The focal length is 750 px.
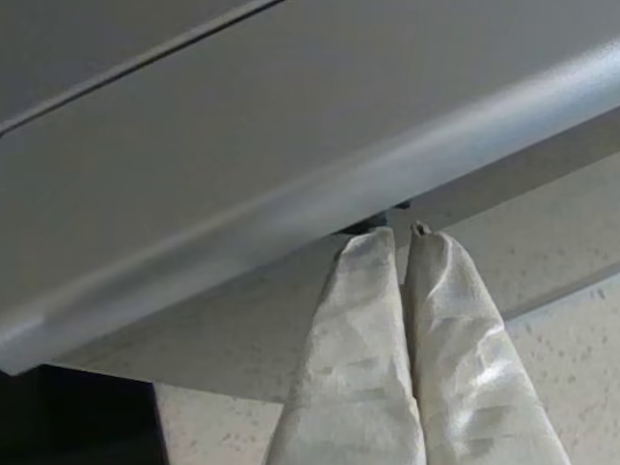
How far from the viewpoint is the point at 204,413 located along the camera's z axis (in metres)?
0.376

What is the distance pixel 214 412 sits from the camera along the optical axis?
375 millimetres

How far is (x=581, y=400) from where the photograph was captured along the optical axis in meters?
0.342

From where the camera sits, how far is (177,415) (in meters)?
0.377

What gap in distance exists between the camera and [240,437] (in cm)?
36.8
